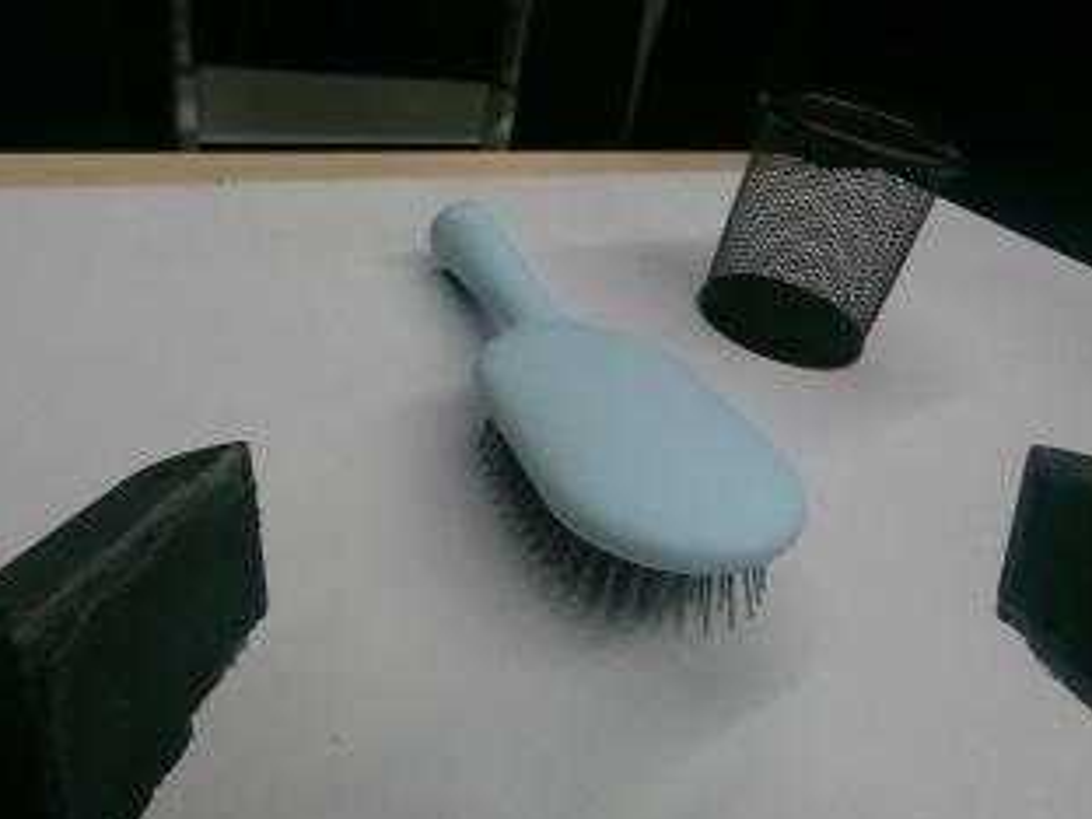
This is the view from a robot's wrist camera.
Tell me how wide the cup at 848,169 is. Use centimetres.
7.5 cm

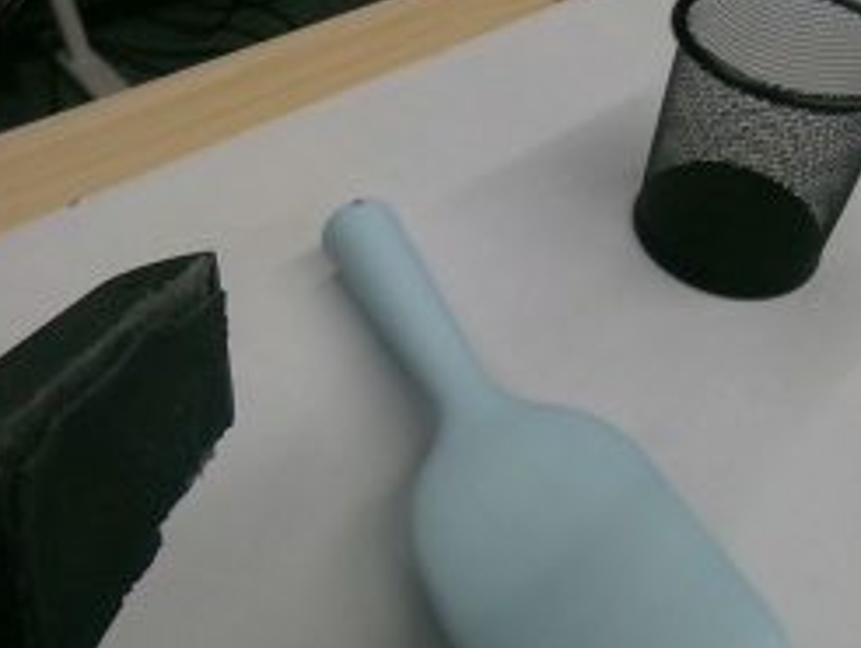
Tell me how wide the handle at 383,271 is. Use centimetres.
2.4 cm

